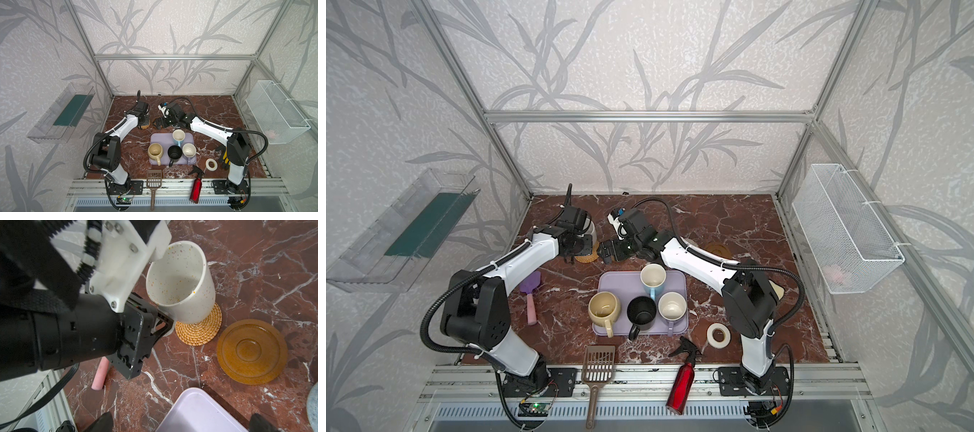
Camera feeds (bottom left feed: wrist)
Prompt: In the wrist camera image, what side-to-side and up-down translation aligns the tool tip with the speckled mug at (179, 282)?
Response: 0.4 cm right; 6.1 cm up

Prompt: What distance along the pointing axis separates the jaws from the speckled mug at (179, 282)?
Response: Around 20.9 cm

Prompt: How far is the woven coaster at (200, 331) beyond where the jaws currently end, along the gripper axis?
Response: Around 20.9 cm

